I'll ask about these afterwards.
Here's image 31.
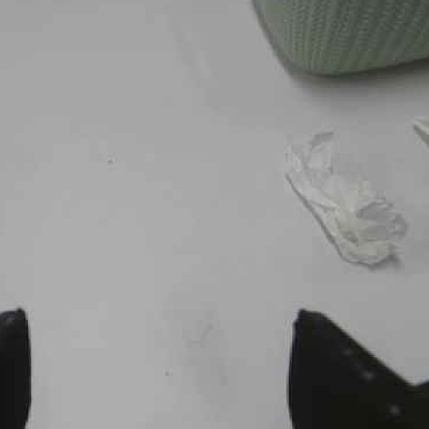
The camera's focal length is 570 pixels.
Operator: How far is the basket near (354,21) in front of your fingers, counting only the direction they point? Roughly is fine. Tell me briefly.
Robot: Around 27 cm to go.
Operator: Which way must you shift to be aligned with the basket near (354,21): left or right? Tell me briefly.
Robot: I'm going with right.
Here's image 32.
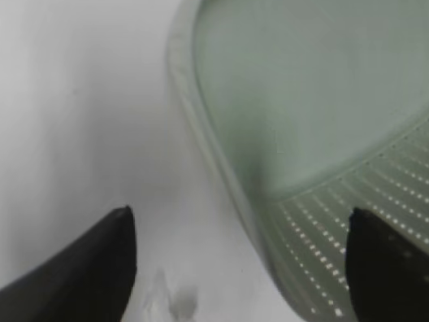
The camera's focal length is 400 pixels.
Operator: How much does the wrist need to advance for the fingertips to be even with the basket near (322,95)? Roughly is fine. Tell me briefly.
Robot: About 13 cm along the axis.
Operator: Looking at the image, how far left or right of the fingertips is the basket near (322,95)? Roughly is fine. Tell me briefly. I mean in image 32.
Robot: It's 5 cm right.
